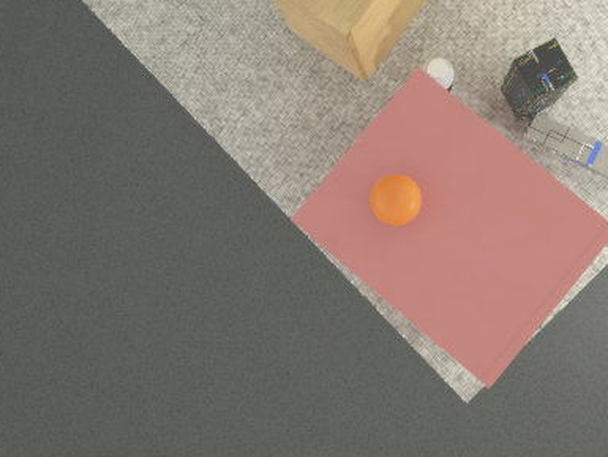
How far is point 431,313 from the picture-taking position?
3.250ft

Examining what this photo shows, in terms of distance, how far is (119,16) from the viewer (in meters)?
1.414

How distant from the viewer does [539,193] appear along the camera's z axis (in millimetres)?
968

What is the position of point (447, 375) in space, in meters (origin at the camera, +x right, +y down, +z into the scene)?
(0.251, 0.255, 1.306)

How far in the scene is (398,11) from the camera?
3.913 ft

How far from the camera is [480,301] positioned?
0.980 metres

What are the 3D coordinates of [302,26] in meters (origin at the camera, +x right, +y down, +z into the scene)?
(-0.003, -0.332, 1.218)

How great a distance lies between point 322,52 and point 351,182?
0.427m

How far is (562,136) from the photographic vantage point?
4.080 feet

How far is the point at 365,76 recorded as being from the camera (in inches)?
51.77

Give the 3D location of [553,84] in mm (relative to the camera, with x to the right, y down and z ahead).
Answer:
(369, -212, 1067)

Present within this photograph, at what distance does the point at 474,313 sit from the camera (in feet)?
3.219

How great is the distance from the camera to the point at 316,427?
221.4 cm
